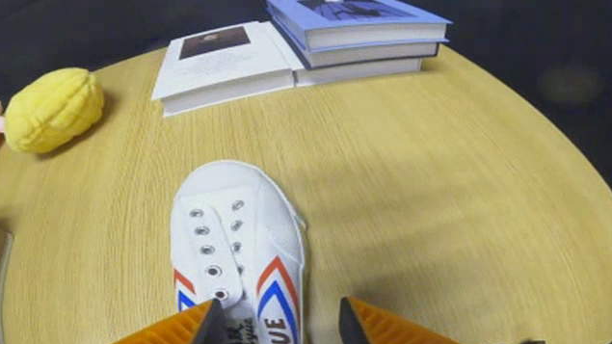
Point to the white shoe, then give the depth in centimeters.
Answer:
(243, 276), 16.1 centimeters

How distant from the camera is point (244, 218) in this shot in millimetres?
185

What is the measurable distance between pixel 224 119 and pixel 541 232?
1.093ft

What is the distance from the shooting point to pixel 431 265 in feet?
0.661

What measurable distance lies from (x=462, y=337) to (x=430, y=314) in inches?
1.22

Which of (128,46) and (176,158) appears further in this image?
(128,46)

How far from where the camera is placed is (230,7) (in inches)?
23.49

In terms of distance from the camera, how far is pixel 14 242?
0.765 ft

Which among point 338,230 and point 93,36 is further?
point 93,36

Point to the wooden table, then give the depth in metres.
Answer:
(428, 204), 0.236 metres

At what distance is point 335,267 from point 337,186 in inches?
3.05

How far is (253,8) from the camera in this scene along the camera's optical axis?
61.0 centimetres

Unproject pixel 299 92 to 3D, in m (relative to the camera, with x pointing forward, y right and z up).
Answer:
(0.350, -0.007, 0.103)

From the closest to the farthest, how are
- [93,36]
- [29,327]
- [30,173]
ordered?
[29,327]
[30,173]
[93,36]

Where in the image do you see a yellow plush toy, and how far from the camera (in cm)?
(54, 110), 27.8 cm

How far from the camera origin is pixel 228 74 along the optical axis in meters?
0.344

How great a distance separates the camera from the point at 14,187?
295mm

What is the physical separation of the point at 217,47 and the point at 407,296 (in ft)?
1.394

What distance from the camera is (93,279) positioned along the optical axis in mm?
204

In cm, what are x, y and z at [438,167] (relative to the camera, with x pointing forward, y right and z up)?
(26.1, 11.6, 0.7)
